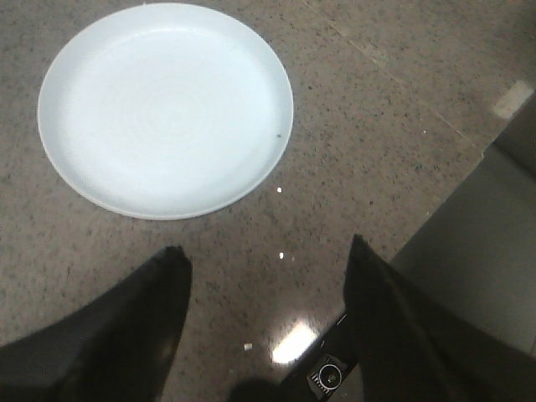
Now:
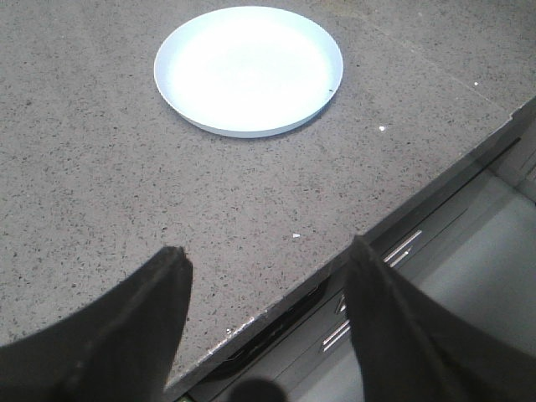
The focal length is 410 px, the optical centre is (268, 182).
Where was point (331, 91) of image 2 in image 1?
[279, 137]
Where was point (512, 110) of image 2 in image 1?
[484, 146]
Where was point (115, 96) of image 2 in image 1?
out of view
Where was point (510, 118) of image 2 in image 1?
[482, 157]
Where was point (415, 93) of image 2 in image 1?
[378, 127]
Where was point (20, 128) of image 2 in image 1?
out of view
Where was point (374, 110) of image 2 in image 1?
[332, 156]
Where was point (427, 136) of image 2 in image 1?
[392, 190]
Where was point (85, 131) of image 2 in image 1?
out of view
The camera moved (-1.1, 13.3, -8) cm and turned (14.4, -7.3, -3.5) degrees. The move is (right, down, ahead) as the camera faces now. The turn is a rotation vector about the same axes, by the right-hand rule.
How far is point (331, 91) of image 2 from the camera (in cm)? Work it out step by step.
In image 1: (279, 137)
Lens distortion: small
Without the rotation = (279, 137) rotated by (-14.4, 7.3, 3.5) degrees = (332, 243)
Disparity in y = 243 - 91 = 152 px
Pixels from centre = 243 - 182 = 61 px
Depth = (focal length × move down - pixels from centre × move ahead) / disparity = (410 × 13.3 - 61 × (-8)) / 152 = (5453 - (-488)) / 152 = 5941 / 152 = 39.1 cm
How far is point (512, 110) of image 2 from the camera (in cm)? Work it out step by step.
In image 1: (484, 146)
Lens distortion: small
Without the rotation = (484, 146) rotated by (-14.4, 7.3, 3.5) degrees = (559, 268)
Disparity in y = 268 - 110 = 158 px
Pixels from centre = 268 - 182 = 86 px
Depth = (focal length × move down - pixels from centre × move ahead) / disparity = (410 × 13.3 - 86 × (-8)) / 158 = (5453 - (-688)) / 158 = 6141 / 158 = 38.9 cm
